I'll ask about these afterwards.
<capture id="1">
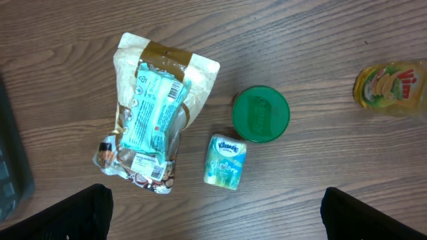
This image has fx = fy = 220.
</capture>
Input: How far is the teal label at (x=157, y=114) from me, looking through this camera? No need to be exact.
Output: 304 millimetres
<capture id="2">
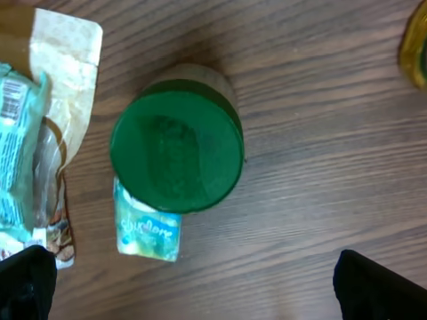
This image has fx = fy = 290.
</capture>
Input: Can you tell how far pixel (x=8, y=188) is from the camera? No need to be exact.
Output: 187 millimetres
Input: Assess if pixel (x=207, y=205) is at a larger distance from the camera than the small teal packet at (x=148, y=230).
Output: No
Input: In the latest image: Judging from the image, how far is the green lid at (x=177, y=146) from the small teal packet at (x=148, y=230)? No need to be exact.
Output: 120 millimetres
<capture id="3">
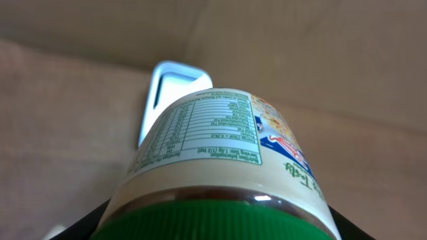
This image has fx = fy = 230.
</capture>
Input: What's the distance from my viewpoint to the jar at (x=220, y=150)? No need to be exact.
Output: 63 millimetres
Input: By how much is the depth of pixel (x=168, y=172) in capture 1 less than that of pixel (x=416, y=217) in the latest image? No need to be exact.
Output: 173 millimetres
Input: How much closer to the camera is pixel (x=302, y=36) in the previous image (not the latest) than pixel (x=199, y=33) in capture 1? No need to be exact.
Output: 127 millimetres
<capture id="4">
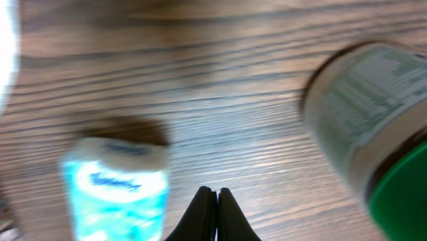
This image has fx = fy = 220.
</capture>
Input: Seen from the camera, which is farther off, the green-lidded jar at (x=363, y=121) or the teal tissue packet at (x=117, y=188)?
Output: The teal tissue packet
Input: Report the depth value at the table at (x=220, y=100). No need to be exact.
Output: 122 millimetres
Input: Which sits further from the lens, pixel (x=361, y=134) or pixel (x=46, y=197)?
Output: Pixel (x=46, y=197)
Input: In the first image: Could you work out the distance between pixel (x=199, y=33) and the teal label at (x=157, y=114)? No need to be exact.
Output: 133 millimetres
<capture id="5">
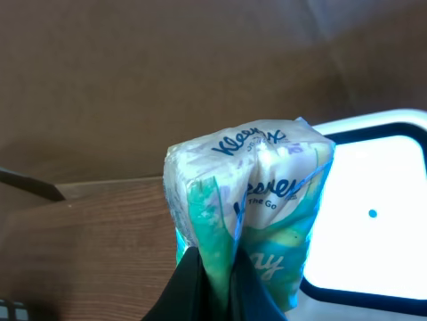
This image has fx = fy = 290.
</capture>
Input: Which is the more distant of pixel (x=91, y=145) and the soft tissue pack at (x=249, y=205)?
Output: Pixel (x=91, y=145)
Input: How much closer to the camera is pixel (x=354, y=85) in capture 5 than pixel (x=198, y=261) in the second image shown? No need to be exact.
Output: 91 millimetres
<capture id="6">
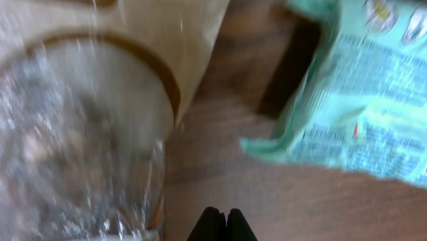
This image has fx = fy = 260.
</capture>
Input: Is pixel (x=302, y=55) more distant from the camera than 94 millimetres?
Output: Yes
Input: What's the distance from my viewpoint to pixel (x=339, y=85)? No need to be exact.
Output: 99 millimetres
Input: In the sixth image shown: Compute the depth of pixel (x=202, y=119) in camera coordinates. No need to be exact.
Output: 134 millimetres
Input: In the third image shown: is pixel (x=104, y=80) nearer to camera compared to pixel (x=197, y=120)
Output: No
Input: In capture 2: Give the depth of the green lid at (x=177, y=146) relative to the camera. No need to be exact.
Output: 135 millimetres
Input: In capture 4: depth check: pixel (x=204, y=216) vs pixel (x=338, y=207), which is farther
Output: Pixel (x=338, y=207)
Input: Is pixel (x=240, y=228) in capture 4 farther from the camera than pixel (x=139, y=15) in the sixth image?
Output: No
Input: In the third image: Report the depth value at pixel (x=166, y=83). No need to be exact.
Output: 321 millimetres
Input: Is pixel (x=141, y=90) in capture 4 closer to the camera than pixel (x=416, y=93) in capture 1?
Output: Yes
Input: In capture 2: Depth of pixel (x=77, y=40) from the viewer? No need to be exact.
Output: 189 millimetres
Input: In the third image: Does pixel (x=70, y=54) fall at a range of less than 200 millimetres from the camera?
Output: No
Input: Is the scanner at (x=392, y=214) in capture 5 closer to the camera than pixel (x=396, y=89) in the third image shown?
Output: Yes
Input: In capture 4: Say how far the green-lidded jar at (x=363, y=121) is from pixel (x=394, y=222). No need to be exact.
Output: 36 millimetres
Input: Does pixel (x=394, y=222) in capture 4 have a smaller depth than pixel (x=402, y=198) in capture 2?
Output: Yes
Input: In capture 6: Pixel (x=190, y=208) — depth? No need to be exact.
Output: 157 millimetres
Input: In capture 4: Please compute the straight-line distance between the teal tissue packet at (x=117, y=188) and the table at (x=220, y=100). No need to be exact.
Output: 73 millimetres
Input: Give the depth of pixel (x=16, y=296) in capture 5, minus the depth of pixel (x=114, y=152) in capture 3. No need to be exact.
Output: 133 millimetres
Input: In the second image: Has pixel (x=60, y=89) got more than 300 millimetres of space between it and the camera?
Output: No
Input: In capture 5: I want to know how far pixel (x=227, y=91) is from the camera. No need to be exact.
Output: 214 millimetres
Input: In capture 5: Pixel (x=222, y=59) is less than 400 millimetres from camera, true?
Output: Yes
